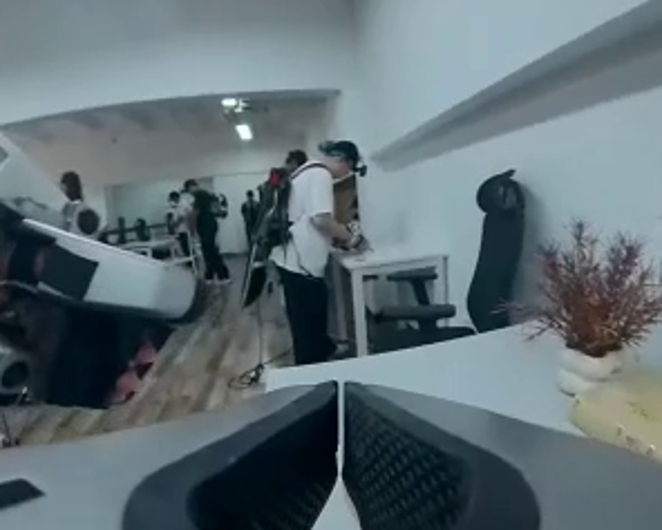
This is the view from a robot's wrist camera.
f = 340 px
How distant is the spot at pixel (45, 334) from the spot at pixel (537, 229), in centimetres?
134.7 centimetres
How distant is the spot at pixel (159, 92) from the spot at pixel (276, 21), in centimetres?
118.9 centimetres
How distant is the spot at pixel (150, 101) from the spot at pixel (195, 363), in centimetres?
221.8 centimetres
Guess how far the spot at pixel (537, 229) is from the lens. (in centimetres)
112.7 centimetres
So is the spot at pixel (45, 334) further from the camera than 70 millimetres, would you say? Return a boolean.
True
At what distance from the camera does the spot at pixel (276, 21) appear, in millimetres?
2502 millimetres
